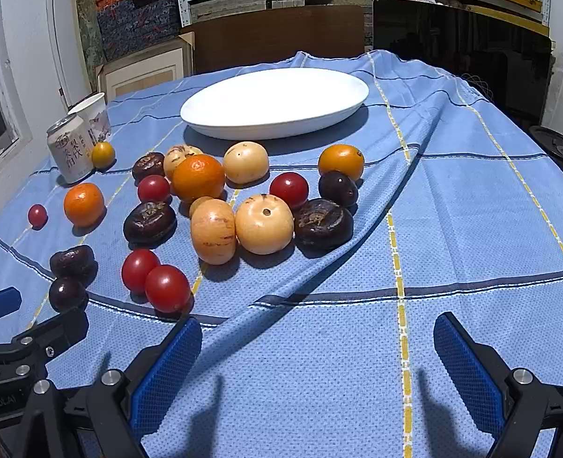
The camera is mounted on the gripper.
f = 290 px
(1) Pick the farther one: the white oval plate at (276,102) or the blue checked tablecloth at (482,243).
Solution: white oval plate
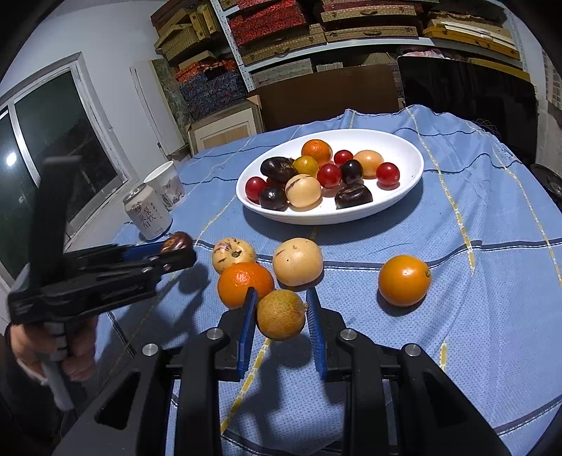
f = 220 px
(2) Pick the farther one: the small speckled yellow-brown fruit at (280,314) or pixel (126,144).
Solution: pixel (126,144)
